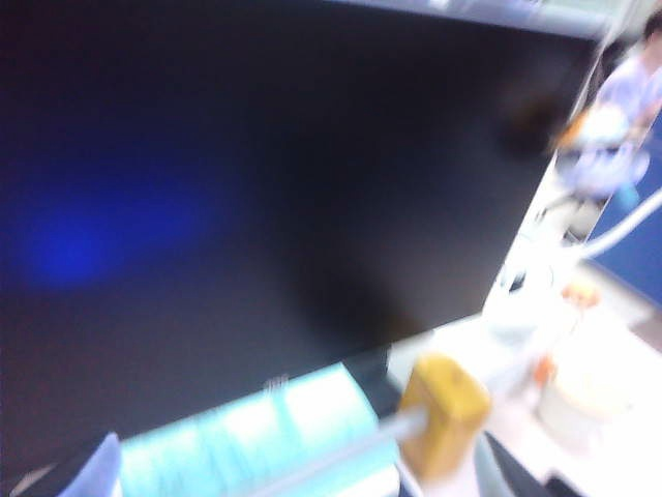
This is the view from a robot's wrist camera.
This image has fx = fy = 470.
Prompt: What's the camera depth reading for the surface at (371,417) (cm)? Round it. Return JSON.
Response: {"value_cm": 49}

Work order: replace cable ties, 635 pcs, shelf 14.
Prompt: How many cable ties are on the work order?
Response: The work order lists 635 pcs of cable ties.

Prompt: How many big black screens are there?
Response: Just one

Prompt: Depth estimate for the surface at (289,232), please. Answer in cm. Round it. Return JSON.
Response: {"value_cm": 30}

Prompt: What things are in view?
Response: A large dark screen, a light teal object, a yellow-orange box-like object, a white round container, a white tube or cable and part of a person are in view.

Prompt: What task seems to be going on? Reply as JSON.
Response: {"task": "handling a small yellow-orange box-like object on a desk"}

